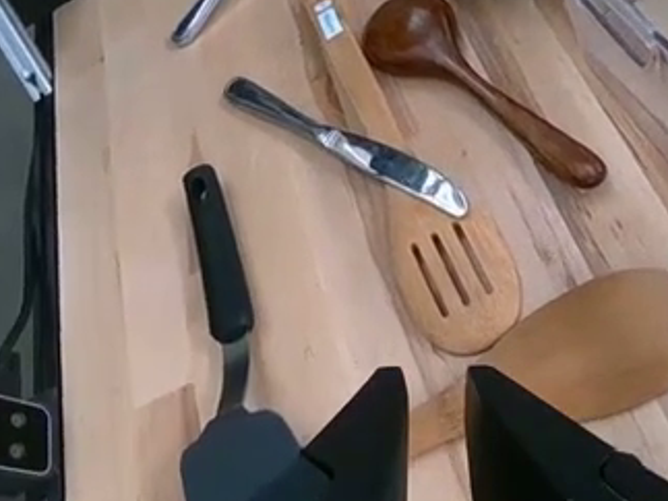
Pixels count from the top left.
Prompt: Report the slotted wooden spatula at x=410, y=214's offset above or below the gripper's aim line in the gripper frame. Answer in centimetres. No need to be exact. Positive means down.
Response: 4

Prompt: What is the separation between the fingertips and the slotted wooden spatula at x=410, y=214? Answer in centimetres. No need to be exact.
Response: 26

